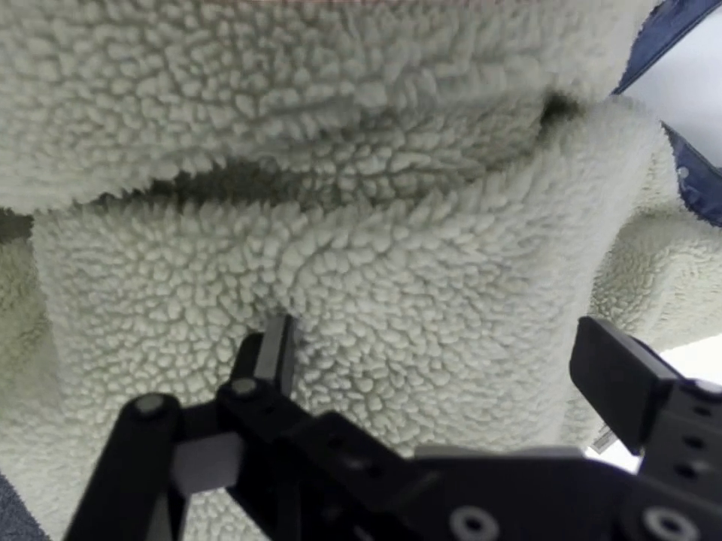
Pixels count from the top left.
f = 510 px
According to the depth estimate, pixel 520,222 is 14.5 cm from the camera.
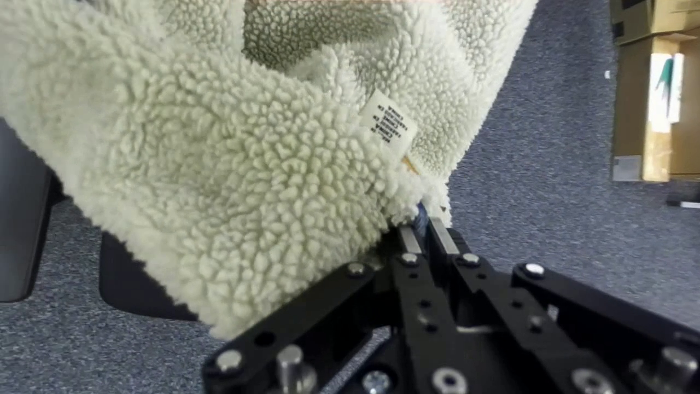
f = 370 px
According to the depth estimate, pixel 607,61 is 167.7 cm from the camera.
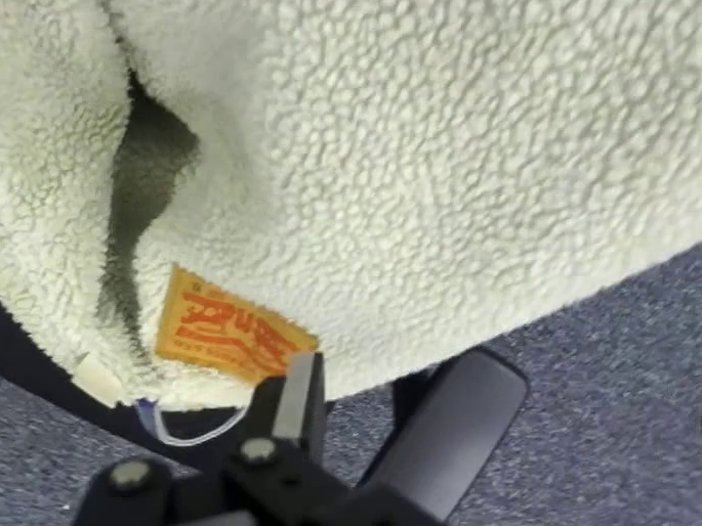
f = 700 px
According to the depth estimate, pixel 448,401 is 56.1 cm from the camera.
